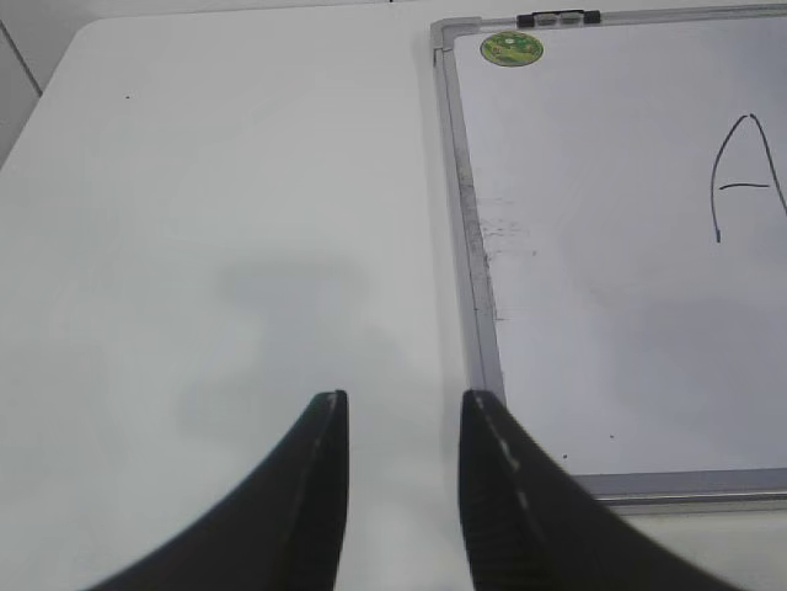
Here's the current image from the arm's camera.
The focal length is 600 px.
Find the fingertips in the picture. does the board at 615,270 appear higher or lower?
Higher.
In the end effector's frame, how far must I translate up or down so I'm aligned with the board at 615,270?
Down by 60 mm.
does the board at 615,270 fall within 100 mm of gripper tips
No.
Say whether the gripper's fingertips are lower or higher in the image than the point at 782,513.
Higher.
